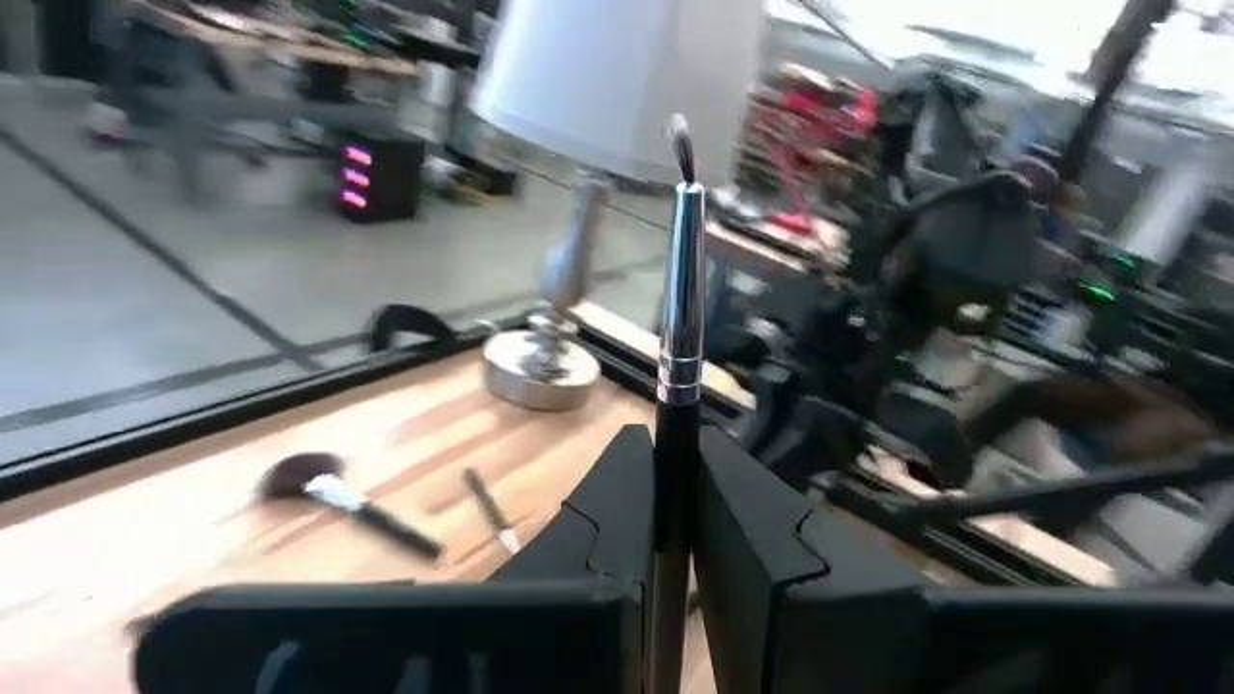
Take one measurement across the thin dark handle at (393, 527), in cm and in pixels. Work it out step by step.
Real span ≈ 7.2 cm
Edge pixels: (361, 510), (441, 554)
Apparent span = sqrt((441 - 361)^2 + (554 - 510)^2) = 91 px
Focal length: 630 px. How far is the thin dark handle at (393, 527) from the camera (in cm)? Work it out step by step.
Distance from the camera = focal length * real span / apparent span = 630 * 7.2 / 91 = 49.8 cm
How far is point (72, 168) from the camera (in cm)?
304.5
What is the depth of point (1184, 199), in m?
2.918
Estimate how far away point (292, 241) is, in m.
3.013
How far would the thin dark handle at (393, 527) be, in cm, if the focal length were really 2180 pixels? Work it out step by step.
Distance from the camera = focal length * real span / apparent span = 2180 * 7.2 / 91 = 172.5 cm
